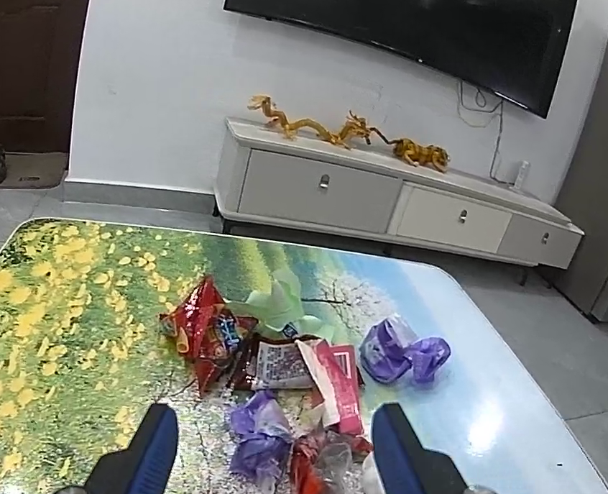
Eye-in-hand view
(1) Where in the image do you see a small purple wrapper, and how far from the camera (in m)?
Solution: 257,438, 0.24 m
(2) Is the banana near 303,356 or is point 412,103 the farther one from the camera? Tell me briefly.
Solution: I don't see a banana.
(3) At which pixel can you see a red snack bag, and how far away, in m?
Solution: 203,334, 0.31 m
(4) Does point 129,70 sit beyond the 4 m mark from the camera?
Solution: no
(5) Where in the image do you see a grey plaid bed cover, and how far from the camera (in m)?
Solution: This image doesn't seem to have a grey plaid bed cover in it.
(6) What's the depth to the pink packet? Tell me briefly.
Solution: Depth: 0.30 m.
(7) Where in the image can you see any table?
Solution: 52,330
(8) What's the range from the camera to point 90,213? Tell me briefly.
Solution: It's about 1.54 m away.
